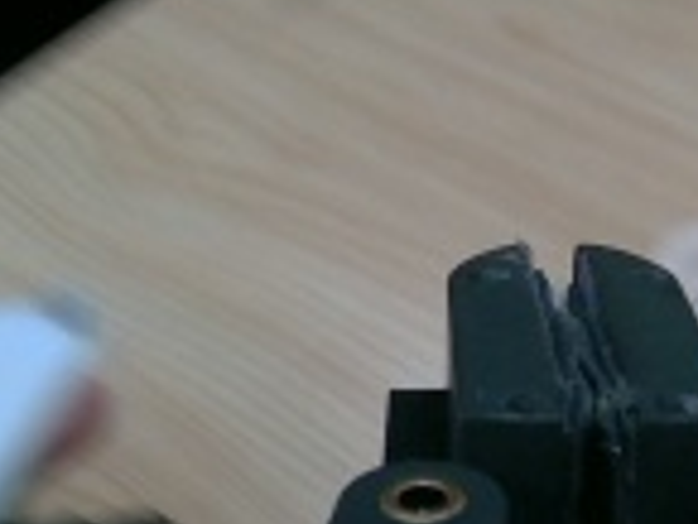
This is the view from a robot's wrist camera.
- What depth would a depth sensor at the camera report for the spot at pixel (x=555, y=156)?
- Maybe 32.4 cm.
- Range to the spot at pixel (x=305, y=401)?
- 28.5 cm or so.
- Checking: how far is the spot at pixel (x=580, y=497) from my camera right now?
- About 8.3 cm from the camera.
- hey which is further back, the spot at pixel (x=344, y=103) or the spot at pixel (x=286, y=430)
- The spot at pixel (x=344, y=103), it's more distant.
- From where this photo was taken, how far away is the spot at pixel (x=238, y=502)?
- Its depth is about 26.9 cm.
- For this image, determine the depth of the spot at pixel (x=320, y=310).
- It's about 30.7 cm away.
